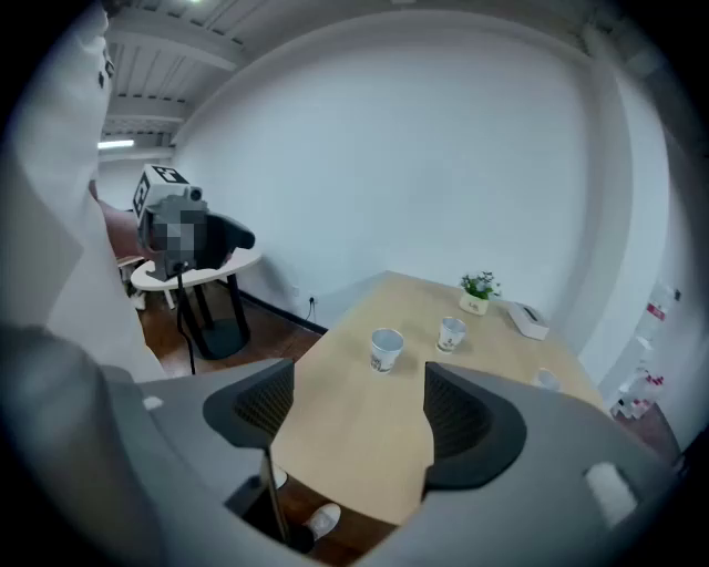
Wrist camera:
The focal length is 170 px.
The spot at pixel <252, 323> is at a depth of 63.5 in.
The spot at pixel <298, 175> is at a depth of 43.6 in.
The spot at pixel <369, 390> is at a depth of 12.9 in.
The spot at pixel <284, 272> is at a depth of 59.7 in.
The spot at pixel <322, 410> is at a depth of 11.0 in.
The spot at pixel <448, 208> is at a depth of 30.4 in.
